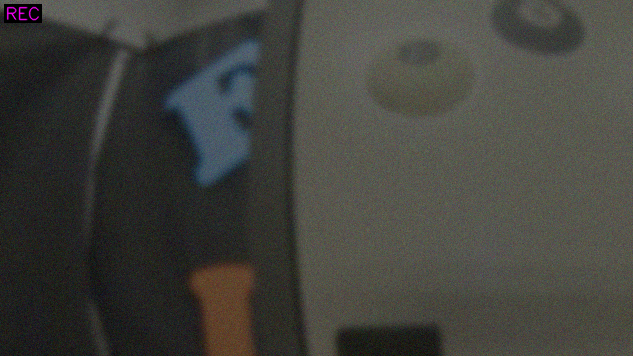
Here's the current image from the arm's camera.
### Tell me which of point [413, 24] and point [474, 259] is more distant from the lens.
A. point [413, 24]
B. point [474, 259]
A.

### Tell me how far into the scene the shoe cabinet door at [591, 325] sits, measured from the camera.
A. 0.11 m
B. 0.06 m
A.

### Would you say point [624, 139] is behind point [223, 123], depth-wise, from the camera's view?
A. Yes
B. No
B.

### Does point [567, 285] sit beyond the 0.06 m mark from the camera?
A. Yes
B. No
A.

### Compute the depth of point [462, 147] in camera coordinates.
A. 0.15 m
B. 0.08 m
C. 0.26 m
A.

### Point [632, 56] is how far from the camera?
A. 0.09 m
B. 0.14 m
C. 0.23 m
B.

